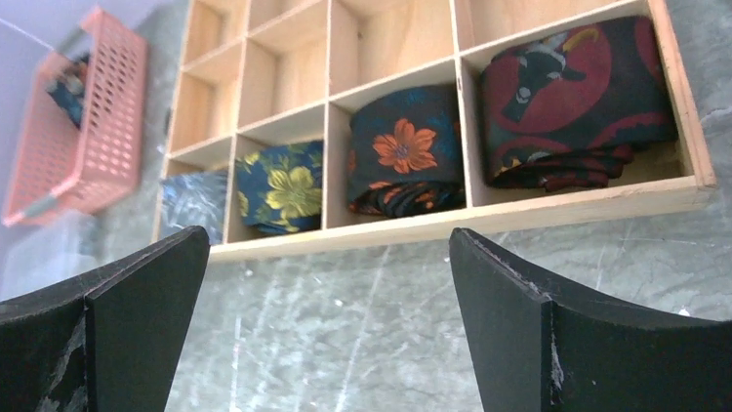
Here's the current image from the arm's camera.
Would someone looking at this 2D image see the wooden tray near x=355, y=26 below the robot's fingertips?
No

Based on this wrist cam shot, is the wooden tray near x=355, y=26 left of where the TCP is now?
No

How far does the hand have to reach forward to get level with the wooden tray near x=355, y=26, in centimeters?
29.3 centimeters

